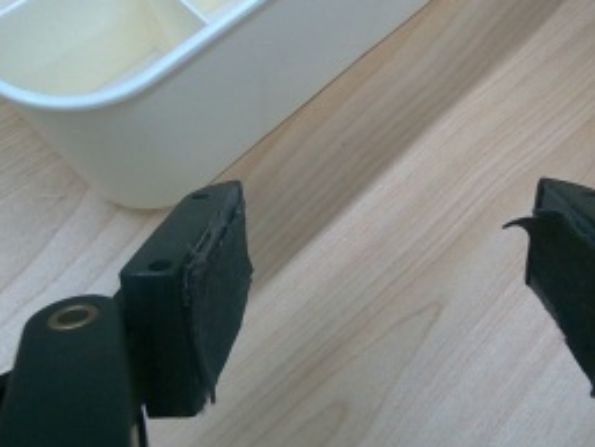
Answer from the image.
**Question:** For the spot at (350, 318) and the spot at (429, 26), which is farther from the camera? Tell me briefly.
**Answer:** The more distant is the spot at (429, 26).

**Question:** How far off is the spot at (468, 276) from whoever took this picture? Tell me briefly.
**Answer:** Close to 0.181 m.

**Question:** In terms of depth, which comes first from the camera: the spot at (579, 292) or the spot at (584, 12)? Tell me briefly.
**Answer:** It looks like the spot at (579, 292) is nearer.

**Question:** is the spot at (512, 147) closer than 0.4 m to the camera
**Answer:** Yes.

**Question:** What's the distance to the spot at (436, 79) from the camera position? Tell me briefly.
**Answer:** Maybe 0.212 m.

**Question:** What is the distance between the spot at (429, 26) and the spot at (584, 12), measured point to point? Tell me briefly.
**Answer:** I get 0.080 m.

